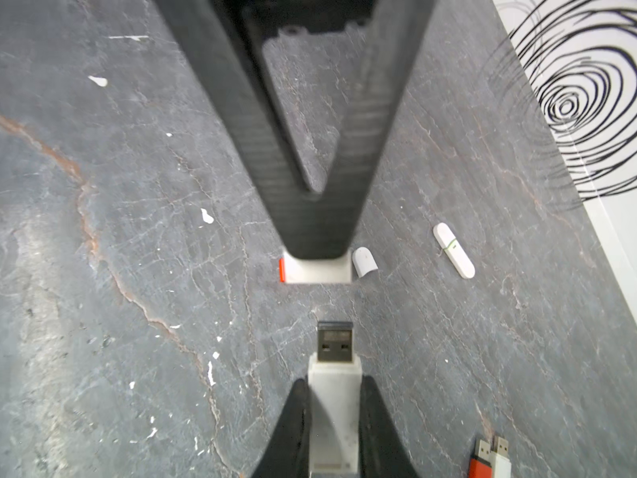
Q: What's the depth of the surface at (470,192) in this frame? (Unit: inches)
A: approximately 11.9 inches
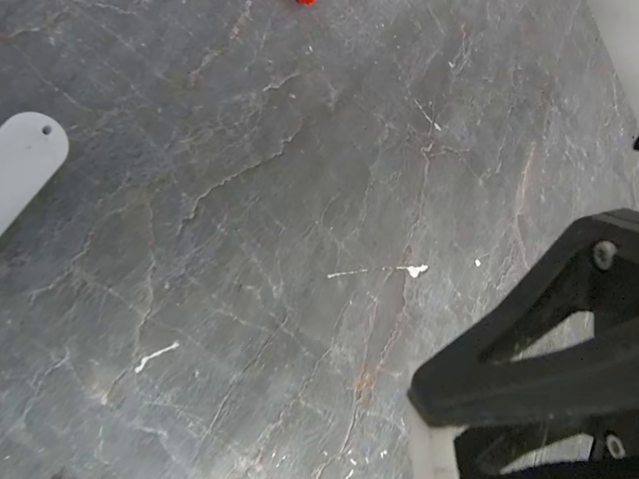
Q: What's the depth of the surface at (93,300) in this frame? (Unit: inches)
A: approximately 7.7 inches
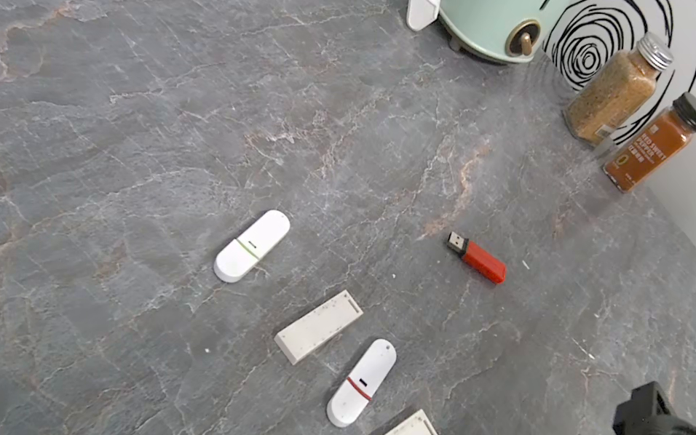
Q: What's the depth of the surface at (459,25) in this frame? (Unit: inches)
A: approximately 21.7 inches
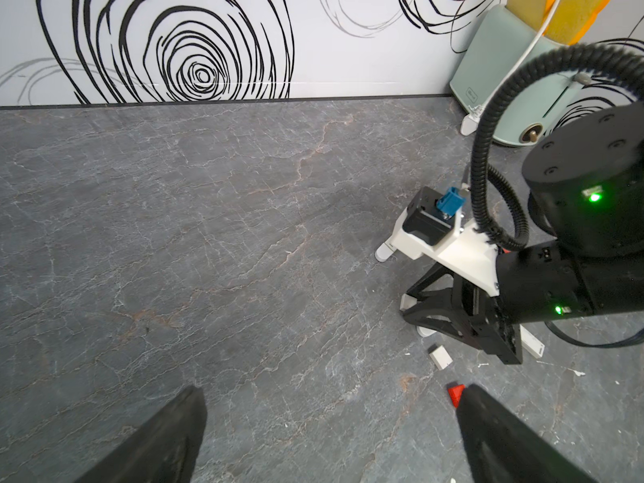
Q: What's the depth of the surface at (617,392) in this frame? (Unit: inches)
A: approximately 12.4 inches
